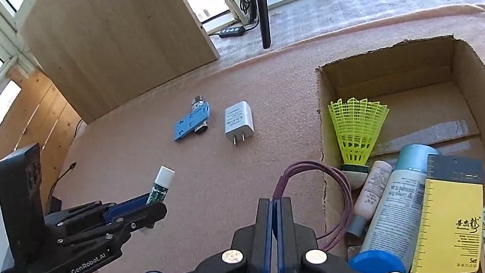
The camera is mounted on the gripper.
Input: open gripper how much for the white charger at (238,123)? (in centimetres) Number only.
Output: 3.9
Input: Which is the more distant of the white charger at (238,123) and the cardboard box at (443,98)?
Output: white charger
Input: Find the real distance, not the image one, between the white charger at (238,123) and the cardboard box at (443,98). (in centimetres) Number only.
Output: 25.4
